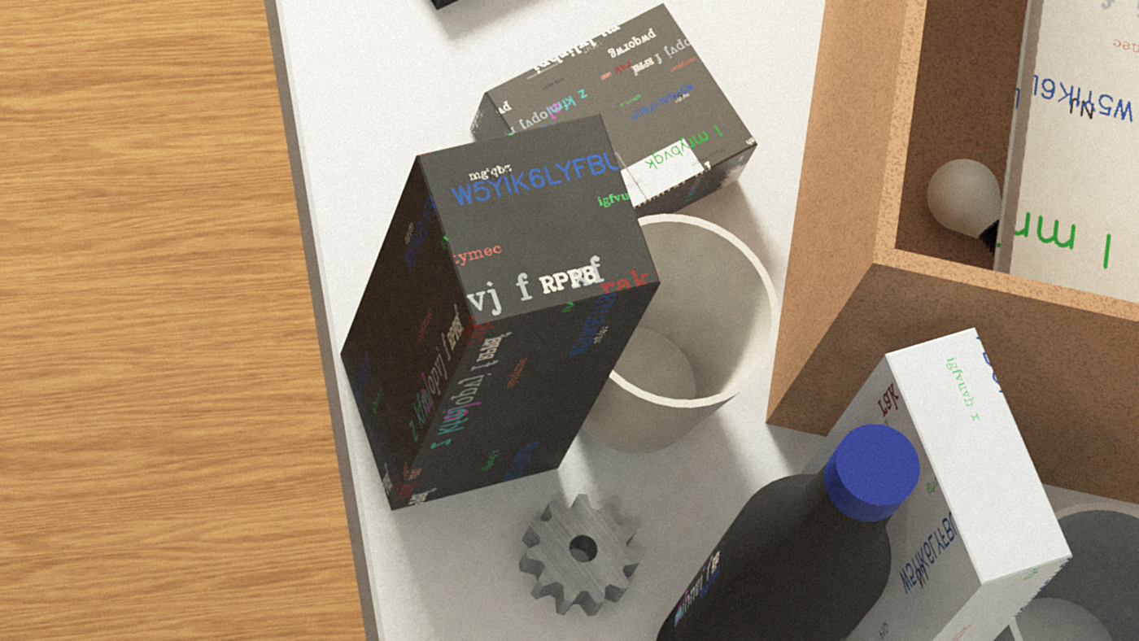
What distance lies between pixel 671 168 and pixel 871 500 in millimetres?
287

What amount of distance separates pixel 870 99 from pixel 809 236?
3.43 inches

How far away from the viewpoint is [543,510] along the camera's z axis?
1.64 metres

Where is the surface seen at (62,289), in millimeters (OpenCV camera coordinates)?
(-303, -19, 2449)

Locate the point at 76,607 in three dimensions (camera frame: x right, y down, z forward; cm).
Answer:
(-28.6, 16.6, 237.7)

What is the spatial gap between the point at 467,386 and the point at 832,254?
0.18m

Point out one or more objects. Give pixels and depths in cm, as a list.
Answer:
- box (960,500): 149.1 cm

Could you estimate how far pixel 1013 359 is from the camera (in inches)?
62.13

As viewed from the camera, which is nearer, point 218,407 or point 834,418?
point 834,418

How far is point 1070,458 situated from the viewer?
1.66m

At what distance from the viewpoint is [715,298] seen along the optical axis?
5.364 feet

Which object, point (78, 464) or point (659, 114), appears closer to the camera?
point (659, 114)

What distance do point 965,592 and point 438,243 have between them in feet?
0.76

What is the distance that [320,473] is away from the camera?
2.44m

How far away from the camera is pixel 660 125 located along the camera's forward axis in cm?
167.2

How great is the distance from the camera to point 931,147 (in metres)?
1.73

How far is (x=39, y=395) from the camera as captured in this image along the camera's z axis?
2421 millimetres

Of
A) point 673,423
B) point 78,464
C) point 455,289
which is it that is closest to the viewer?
point 455,289
